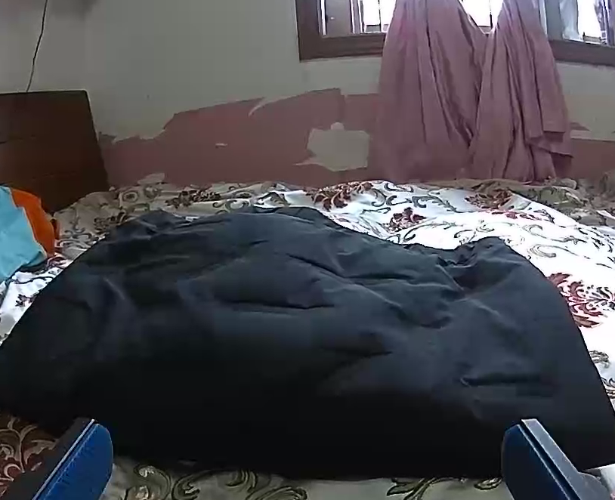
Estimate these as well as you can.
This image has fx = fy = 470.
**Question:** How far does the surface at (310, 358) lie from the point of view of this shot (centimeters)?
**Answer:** 30.3

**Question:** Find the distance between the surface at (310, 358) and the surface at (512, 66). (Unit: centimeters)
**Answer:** 144.4

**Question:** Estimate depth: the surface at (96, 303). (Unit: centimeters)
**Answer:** 40.0

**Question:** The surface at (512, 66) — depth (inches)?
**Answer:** 54.0

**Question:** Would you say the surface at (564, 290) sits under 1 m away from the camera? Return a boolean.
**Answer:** true

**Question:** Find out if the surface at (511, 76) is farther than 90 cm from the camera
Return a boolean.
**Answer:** true

